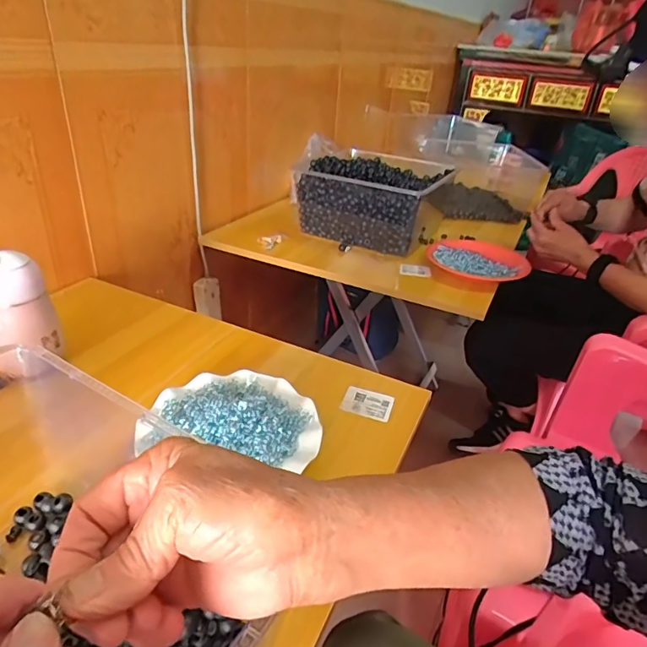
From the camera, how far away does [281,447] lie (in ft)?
1.608

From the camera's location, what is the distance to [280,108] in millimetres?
1353

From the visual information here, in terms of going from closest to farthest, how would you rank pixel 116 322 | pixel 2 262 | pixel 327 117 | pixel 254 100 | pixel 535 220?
pixel 2 262 < pixel 116 322 < pixel 535 220 < pixel 254 100 < pixel 327 117

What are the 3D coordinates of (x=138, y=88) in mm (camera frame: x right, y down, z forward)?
(-305, -387, 798)

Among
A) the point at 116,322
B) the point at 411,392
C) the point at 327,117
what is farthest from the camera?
the point at 327,117

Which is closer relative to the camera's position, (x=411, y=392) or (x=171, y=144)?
(x=411, y=392)

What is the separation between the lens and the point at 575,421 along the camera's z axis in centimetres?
79.3

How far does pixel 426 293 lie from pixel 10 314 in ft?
2.078

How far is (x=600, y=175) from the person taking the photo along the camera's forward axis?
5.619 ft

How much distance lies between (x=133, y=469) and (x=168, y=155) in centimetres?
81.7

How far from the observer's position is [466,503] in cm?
24.9

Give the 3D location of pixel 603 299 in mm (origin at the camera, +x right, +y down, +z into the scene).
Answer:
(599, -52, 1038)

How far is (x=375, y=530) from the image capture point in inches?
8.54

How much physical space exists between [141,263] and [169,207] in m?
0.126

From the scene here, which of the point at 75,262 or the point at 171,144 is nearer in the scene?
the point at 75,262

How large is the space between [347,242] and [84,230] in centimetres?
50.3

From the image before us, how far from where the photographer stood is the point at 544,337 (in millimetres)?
1025

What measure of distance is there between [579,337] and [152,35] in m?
0.990

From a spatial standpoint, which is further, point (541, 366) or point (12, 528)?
point (541, 366)

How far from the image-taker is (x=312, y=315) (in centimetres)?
153.2

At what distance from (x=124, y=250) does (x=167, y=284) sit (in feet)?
0.463

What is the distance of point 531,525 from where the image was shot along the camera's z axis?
0.258 meters

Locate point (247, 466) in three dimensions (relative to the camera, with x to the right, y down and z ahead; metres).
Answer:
(-0.034, 0.063, 0.213)
